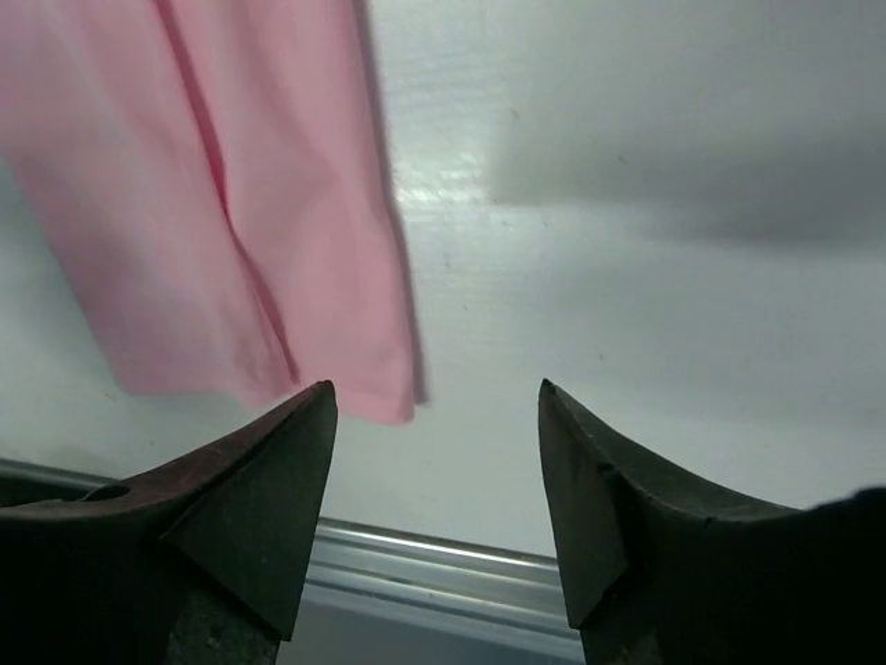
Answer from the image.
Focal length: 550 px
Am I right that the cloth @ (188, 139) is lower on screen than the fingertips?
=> no
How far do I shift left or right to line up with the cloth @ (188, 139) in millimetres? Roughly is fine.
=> 108 mm to the left
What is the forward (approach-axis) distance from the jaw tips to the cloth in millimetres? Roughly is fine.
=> approximately 125 mm
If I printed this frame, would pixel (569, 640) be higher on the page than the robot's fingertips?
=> no
